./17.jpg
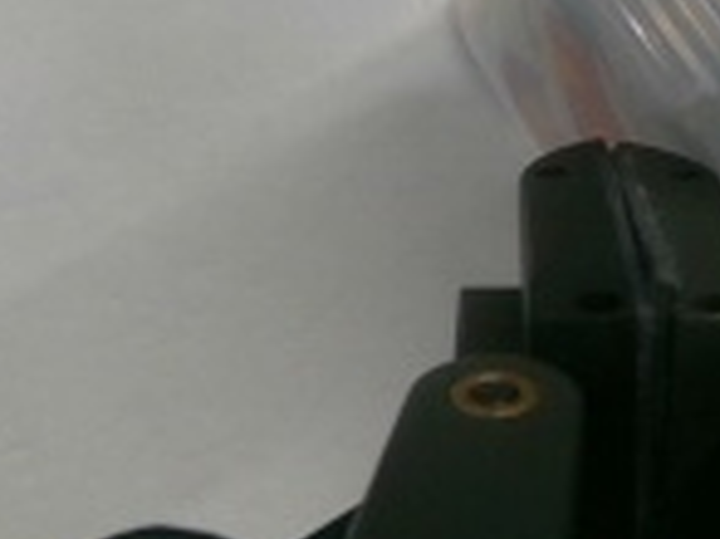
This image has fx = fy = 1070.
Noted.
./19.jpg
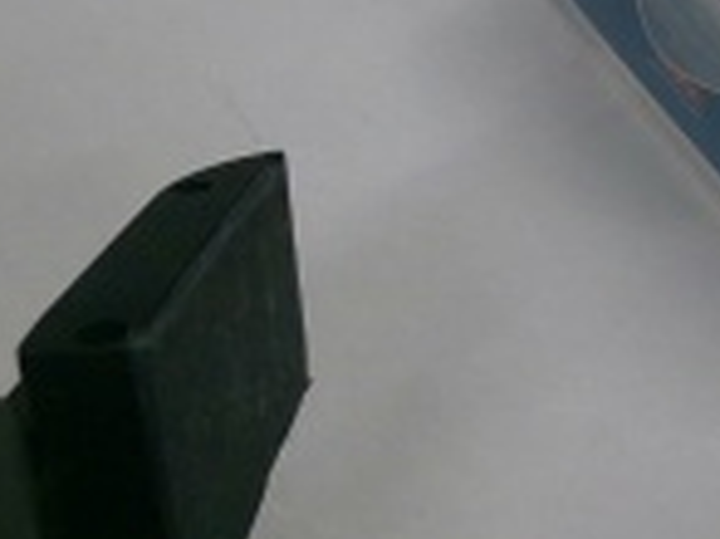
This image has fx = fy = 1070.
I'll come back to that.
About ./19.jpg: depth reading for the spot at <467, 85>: 7.6 in
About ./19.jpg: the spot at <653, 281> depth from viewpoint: 7.2 in
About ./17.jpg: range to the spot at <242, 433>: 5.2 in
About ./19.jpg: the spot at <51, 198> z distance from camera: 6.4 in
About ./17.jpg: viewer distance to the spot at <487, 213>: 5.6 in
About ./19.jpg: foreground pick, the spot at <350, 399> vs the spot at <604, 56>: the spot at <350, 399>
